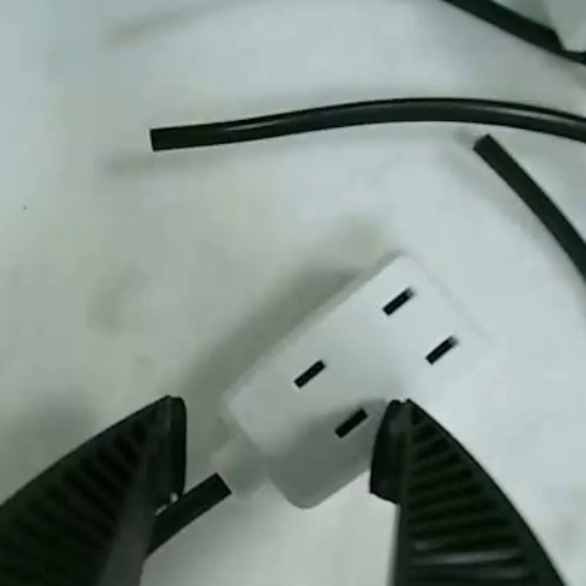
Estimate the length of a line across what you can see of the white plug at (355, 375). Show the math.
Real size: about 6.7 cm
Edge pixels: (232, 490), (444, 293)
Size in pixels = sqrt((444 - 232)^2 + (490 - 293)^2) = 289 px
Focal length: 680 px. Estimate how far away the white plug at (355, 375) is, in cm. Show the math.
Distance from the camera = focal length * real size / size in pixels = 680 * 6.7 / 289 = 15.8 cm
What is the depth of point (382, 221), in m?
0.18
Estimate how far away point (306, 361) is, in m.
0.16
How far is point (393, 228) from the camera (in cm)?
17.8
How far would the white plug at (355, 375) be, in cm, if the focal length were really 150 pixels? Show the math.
Distance from the camera = focal length * real size / size in pixels = 150 * 6.7 / 289 = 3.5 cm
